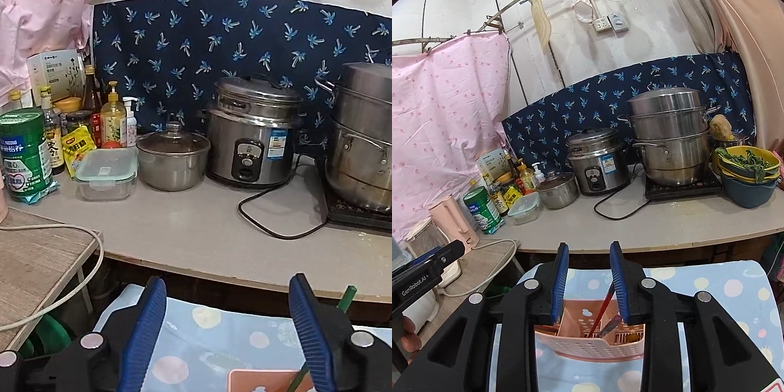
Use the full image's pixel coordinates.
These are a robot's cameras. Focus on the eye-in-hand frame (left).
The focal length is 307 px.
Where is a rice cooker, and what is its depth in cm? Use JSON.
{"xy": [255, 137], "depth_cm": 71.4}
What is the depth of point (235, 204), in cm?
72.6
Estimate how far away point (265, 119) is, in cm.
70.3
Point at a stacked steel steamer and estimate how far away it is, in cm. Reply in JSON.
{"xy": [387, 137], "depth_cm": 57.2}
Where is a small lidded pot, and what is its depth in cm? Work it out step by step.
Pixel: (173, 159)
Edges: (138, 149), (206, 163)
Span in the image = sqrt((206 - 138)^2 + (163 - 149)^2) = 69 px
True span: about 17.5 cm
Distance from the camera = focal length * true span / span in the image = 307 * 17.5 / 69 = 77.9 cm
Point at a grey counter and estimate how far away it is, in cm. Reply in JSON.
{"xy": [206, 236], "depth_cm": 60.4}
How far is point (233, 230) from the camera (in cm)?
63.6
